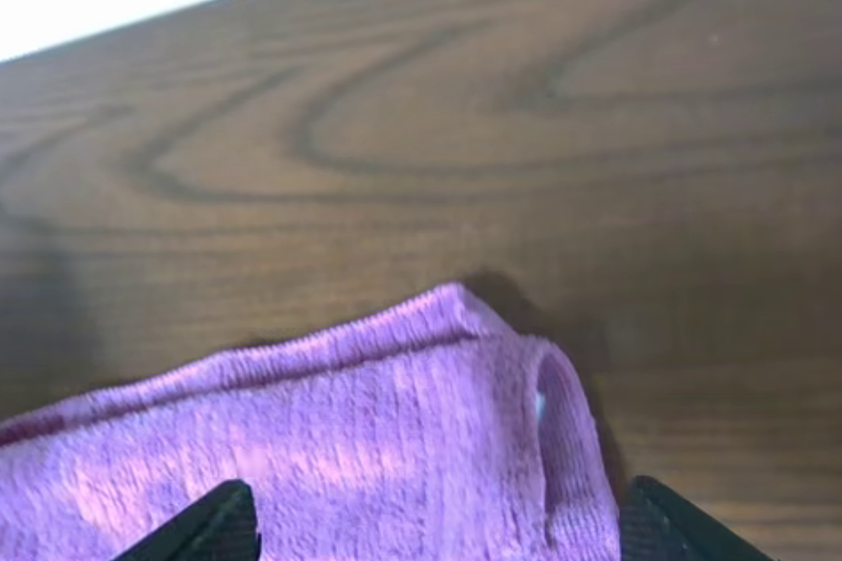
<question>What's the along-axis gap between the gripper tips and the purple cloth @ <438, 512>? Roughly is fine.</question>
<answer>It's 6 centimeters.</answer>
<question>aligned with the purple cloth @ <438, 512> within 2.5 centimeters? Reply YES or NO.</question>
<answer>NO</answer>
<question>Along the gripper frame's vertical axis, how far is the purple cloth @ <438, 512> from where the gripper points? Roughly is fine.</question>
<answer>Move the gripper 5 centimeters down.</answer>
